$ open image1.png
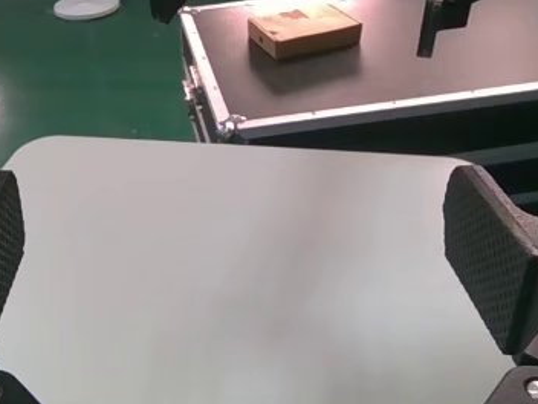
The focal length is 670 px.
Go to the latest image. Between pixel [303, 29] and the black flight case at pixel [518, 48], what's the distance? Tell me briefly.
Best guess: 0.55 m.
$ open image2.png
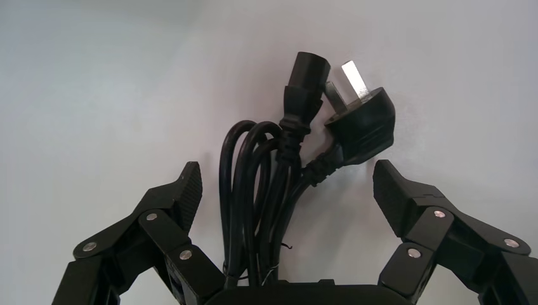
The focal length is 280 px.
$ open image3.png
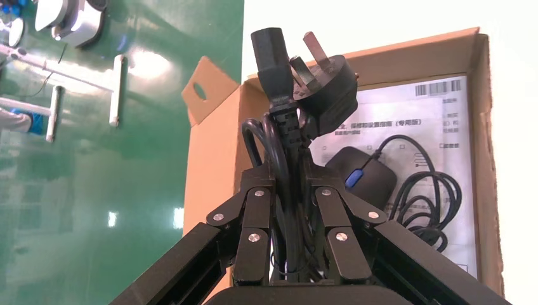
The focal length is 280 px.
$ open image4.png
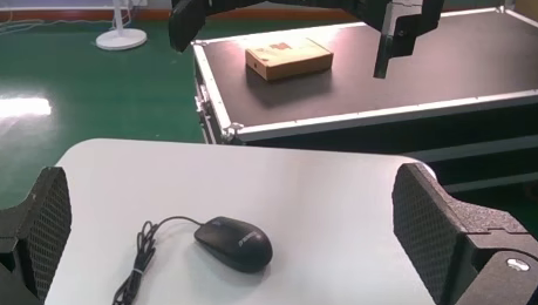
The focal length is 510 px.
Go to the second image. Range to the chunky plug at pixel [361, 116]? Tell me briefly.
The depth is 0.13 m.
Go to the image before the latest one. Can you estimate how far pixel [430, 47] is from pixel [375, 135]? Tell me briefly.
My estimate is 0.08 m.
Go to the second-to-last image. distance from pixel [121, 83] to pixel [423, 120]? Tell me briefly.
roughly 2.00 m
